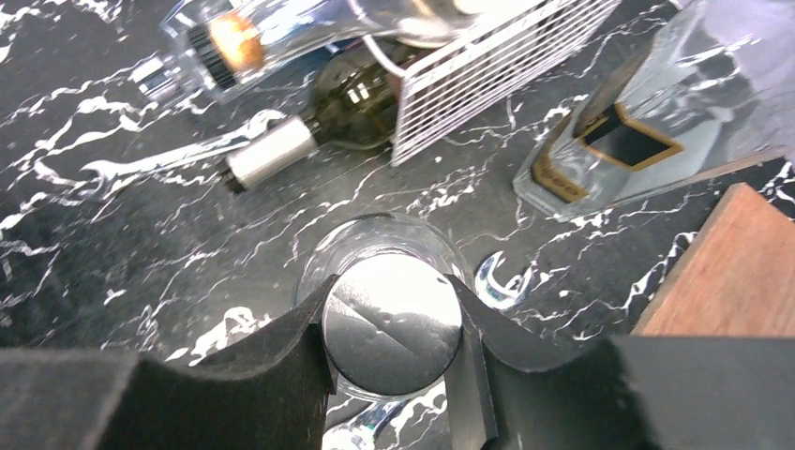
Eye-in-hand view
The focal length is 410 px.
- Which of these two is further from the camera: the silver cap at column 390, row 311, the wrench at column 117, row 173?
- Of the pair the silver cap at column 390, row 311 and the wrench at column 117, row 173, the one farther out is the wrench.
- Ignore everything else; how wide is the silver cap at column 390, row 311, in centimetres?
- For the silver cap at column 390, row 311, the width is 3.2 centimetres.
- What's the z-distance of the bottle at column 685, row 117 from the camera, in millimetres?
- Measured from the camera, the bottle at column 685, row 117 is 180 millimetres away.
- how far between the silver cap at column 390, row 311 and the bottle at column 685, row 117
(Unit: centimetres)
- A straight line from the silver cap at column 390, row 311 to the bottle at column 685, row 117 would be 17.1 centimetres long.
